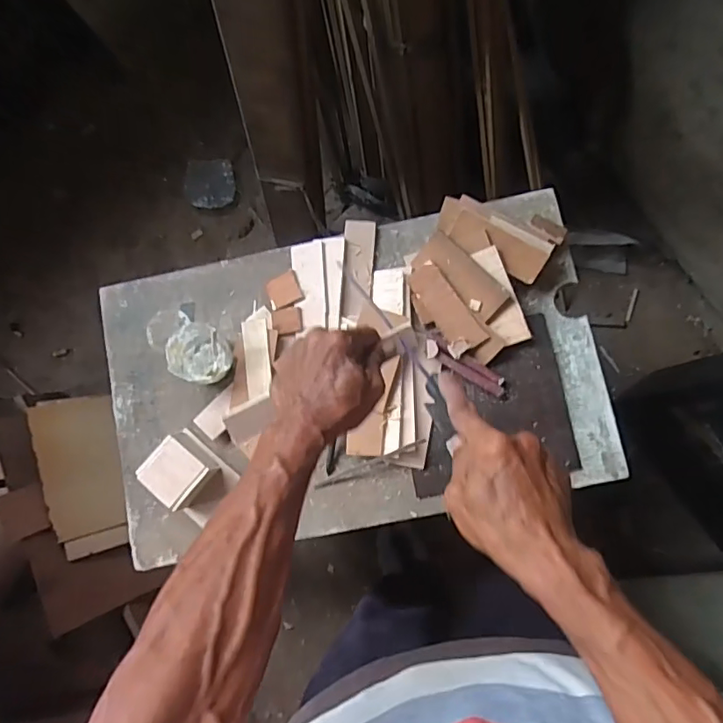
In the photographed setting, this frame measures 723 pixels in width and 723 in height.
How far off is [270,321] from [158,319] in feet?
0.468

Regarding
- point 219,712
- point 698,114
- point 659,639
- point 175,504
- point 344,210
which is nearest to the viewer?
point 219,712

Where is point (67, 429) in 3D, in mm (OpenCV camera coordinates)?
(-568, 131, 1049)

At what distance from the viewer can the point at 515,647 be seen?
0.454 meters

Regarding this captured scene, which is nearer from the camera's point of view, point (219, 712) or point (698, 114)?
point (219, 712)

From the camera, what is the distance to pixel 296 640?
3.752 ft

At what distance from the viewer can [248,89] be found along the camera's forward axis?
28.91 inches

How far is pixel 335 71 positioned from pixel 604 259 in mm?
666

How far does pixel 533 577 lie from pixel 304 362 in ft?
0.732

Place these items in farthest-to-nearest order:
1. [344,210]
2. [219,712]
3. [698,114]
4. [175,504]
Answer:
1. [344,210]
2. [698,114]
3. [175,504]
4. [219,712]

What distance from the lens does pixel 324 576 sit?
1.169m

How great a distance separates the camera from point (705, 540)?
1056mm

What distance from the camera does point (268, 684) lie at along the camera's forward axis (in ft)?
3.619

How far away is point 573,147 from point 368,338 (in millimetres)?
969

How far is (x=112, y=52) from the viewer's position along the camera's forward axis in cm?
123.7

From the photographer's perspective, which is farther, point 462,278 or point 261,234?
point 261,234

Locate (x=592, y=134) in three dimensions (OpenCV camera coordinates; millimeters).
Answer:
(483, -474, 1137)

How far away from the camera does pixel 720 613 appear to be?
2.769 ft

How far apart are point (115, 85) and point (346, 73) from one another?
62.9 centimetres

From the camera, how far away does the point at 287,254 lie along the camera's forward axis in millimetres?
672

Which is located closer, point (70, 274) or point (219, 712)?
point (219, 712)

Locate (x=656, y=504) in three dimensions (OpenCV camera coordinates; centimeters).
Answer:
(60.0, 29.1, 110.5)

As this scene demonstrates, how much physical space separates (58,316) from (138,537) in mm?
857
